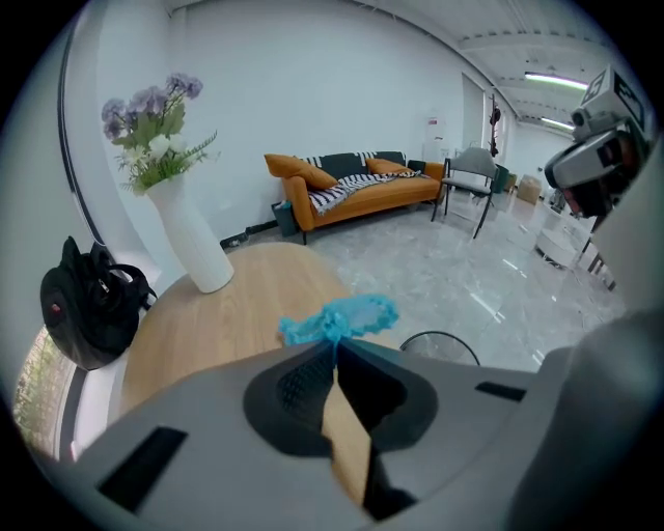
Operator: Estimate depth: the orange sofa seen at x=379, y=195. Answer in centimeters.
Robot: Around 122.1cm.
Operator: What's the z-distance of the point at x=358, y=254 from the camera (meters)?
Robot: About 1.104m.
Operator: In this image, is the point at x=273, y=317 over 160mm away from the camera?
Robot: Yes
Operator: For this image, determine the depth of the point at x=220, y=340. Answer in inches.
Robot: Maybe 8.0in.
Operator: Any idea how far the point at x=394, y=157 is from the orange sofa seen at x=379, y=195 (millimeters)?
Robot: About 999mm apart.
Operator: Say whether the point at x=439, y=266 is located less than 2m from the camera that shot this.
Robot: Yes
